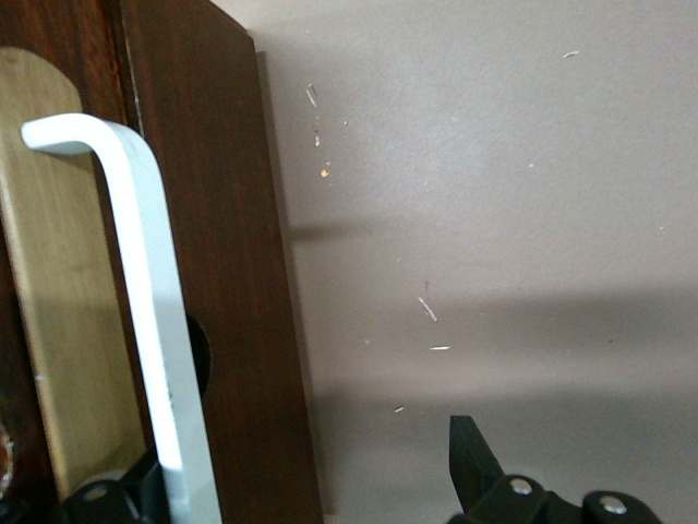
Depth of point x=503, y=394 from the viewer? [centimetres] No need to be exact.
It's roughly 24 centimetres from the lens.
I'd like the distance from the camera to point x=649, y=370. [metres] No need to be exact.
That's 0.22 metres.
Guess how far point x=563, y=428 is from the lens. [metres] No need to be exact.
0.23 metres from the camera.
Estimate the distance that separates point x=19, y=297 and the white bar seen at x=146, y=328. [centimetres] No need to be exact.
Approximately 3 centimetres.
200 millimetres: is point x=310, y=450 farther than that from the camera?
Yes
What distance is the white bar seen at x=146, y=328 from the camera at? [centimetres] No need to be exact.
I'd estimate 11 centimetres.
